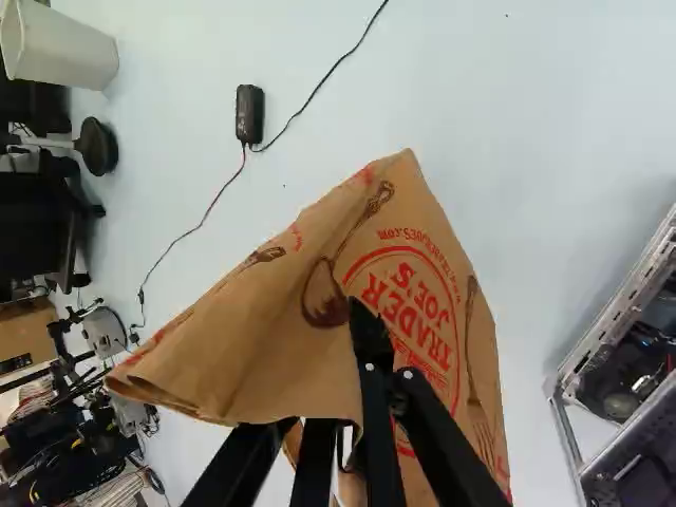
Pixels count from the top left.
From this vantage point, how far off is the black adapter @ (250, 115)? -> Roughly 0.864 m
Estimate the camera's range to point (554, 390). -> Roughly 0.554 m
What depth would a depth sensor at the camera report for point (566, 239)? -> Roughly 0.559 m
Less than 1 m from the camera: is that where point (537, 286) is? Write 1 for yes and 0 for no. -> 1
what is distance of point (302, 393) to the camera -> Roughly 0.120 m
